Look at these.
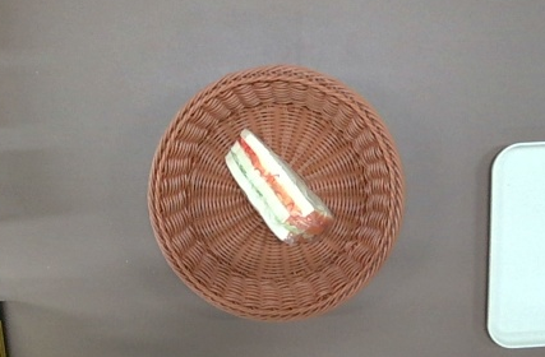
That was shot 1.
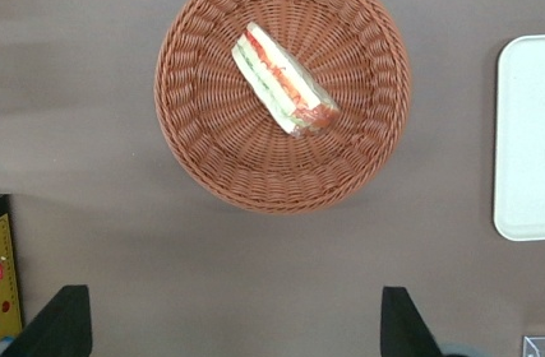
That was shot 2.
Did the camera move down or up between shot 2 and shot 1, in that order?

up

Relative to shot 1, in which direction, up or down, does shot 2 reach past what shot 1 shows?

down

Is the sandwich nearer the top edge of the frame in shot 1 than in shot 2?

no

